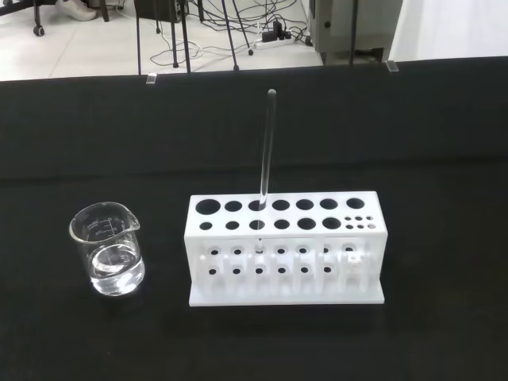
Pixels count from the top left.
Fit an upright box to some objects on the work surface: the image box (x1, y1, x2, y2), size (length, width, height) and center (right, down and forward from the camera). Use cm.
1. white test tube rack: [185, 191, 387, 306]; [22.4, 9.5, 9.1]; [3.7, 7.1, 58.3] cm
2. glass beaker: [69, 202, 144, 296]; [6.9, 6.8, 9.7]; [-17.1, 7.3, 58.6] cm

